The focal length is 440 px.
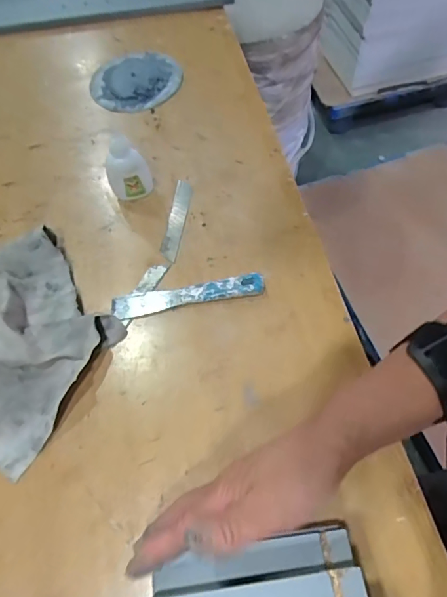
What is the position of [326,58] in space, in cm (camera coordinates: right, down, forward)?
(35.7, -83.1, 151.2)

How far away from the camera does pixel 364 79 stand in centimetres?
143.5

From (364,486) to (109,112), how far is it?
48.6 cm

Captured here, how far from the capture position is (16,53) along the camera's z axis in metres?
0.597

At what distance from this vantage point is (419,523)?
0.310 meters

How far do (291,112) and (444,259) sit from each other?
0.574 meters

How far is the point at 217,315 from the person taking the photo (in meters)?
0.398

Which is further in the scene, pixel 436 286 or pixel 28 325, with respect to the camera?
pixel 436 286

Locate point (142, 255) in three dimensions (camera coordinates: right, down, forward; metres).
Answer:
(-0.080, -0.043, 0.434)

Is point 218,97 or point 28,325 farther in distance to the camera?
point 218,97

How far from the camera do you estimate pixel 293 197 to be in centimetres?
45.7

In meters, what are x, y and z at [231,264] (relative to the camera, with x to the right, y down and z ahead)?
(0.007, -0.033, 0.423)

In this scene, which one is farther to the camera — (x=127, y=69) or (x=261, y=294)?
(x=127, y=69)

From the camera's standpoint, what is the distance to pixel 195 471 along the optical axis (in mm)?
337

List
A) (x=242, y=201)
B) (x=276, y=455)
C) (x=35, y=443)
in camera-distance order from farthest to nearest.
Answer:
(x=242, y=201)
(x=35, y=443)
(x=276, y=455)

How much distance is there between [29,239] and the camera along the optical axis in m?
0.420

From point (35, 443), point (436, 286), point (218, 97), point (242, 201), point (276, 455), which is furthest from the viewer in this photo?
point (436, 286)

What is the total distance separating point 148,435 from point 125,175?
25.4 centimetres

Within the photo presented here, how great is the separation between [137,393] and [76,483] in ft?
0.266

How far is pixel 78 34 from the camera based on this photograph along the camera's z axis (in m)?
0.613

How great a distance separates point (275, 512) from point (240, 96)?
47.4cm

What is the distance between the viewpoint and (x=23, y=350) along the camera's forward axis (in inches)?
14.39

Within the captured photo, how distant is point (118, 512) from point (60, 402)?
0.096 m
